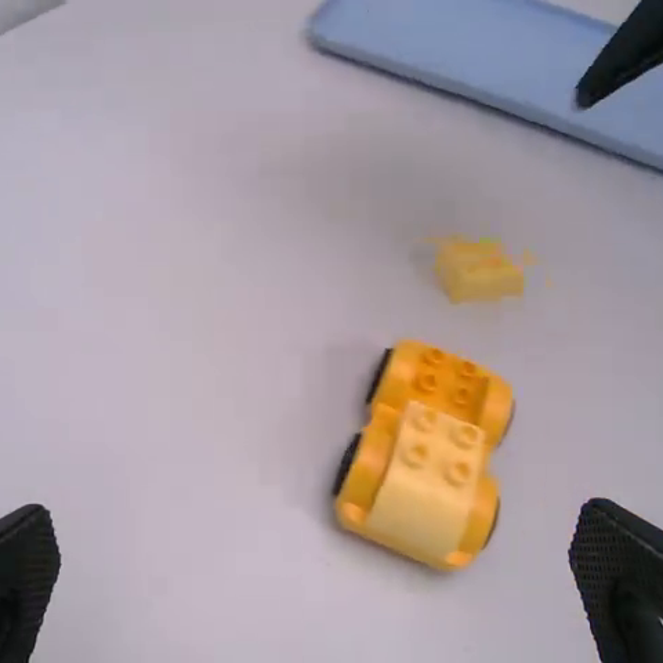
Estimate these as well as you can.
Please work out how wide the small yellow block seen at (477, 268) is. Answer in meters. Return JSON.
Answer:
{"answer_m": 0.05}
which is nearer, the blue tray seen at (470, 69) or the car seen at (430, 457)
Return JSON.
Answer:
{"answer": "car"}
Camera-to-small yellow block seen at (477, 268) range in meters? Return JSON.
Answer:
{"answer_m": 0.30}
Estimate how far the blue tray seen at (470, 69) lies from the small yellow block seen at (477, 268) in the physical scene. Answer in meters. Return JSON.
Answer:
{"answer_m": 0.28}
